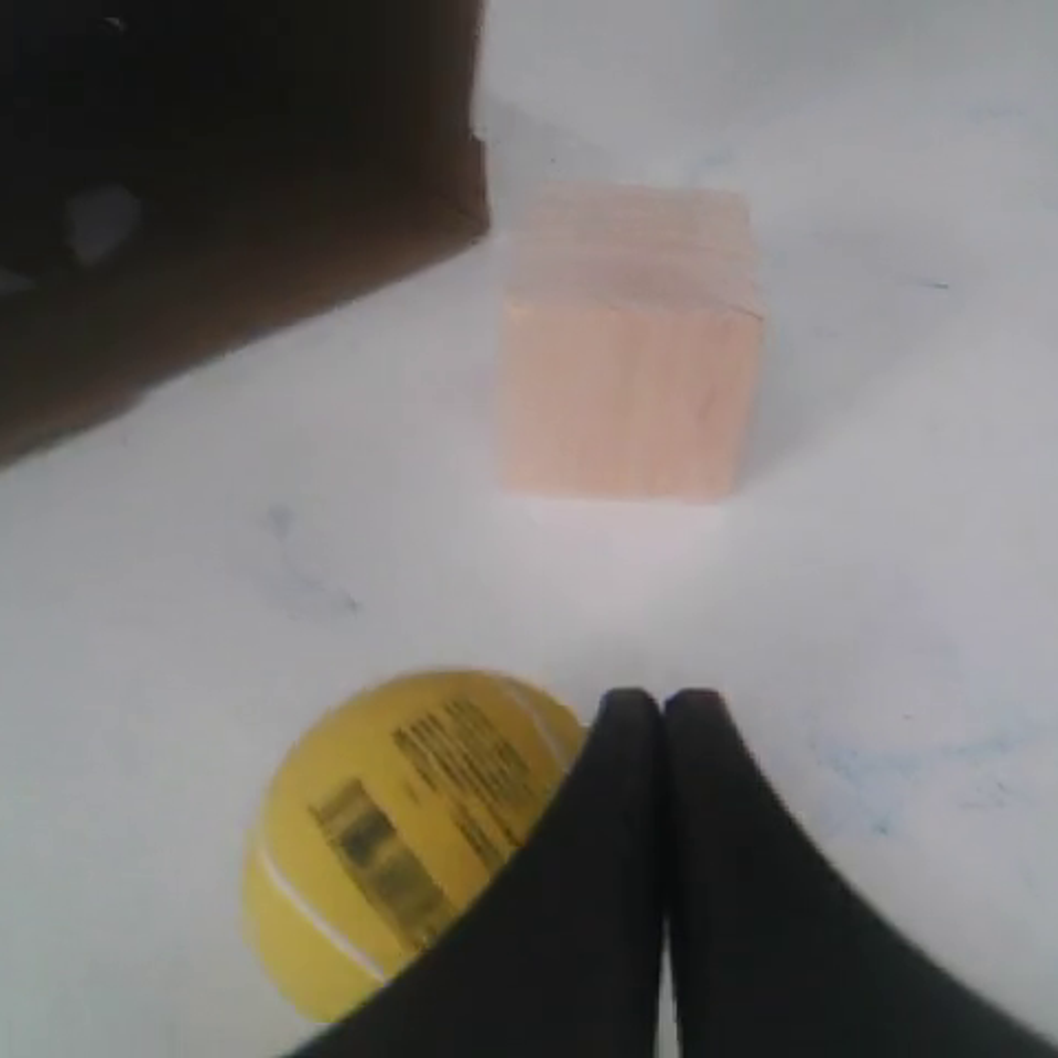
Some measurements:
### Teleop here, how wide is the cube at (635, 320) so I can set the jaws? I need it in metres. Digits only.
0.06

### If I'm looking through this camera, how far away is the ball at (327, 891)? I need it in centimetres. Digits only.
14

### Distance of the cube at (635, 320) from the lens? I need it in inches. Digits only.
9

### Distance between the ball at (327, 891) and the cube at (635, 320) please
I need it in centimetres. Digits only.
13

